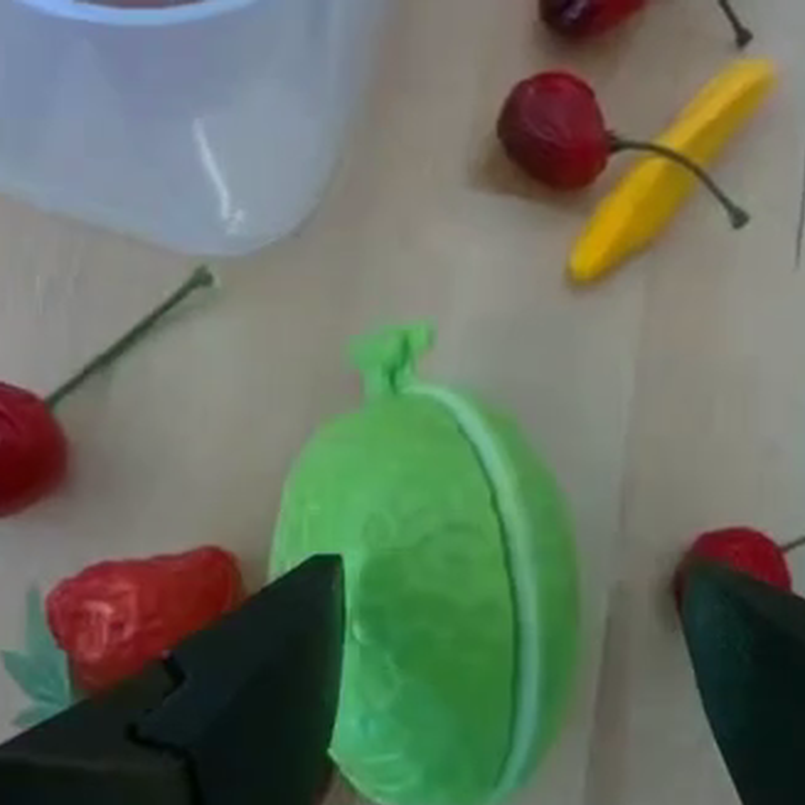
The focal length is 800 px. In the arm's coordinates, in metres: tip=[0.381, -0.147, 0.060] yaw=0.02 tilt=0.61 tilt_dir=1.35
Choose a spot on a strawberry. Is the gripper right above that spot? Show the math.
Strawberry: pixel (131, 614)
Going straight down, the gripper lands at: (509, 595)
Error right in the picture ≈ -0.056 m
Error up in the picture ≈ -0.003 m
Picture right, in the arm's axes = (cos(yaw), sin(yaw)) = (cos(0.02), sin(0.02)) = (1.000, 0.020)
Picture up, in the arm's axes = (-sin(yaw), cos(yaw)) = (-0.020, 1.000)
Move = error right * picture right + error up * picture up = -0.056 * (1.000, 0.020) + (-0.003) * (-0.020, 1.000) = (-0.056, -0.004) m
Goal = tip + move = (0.381, -0.147) + (-0.056, -0.004) = (0.325, -0.151) m
Distance to move = sqrt((-0.056)^2 + (-0.004)^2) = 0.056 m
Lined up (within 0.02 m)? 0.056 >= 0.02, so no
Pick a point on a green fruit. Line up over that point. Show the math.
Green fruit: pixel (436, 604)
Going straight down, the gripper lands at: (509, 595)
Error right in the picture ≈ -0.010 m
Error up in the picture ≈ -0.002 m
Picture right, in the arm's axes = (cos(yaw), sin(yaw)) = (cos(0.02), sin(0.02)) = (1.000, 0.020)
Picture up, in the arm's axes = (-sin(yaw), cos(yaw)) = (-0.020, 1.000)
Move = error right * picture right + error up * picture up = -0.010 * (1.000, 0.020) + (-0.002) * (-0.020, 1.000) = (-0.010, -0.002) m
Goal = tip + move = (0.381, -0.147) + (-0.010, -0.002) = (0.371, -0.149) m
Distance to move = sqrt((-0.010)^2 + (-0.002)^2) = 0.010 m
Lined up to begin with (within 0.02 m)? 0.010 < 0.02, so yes
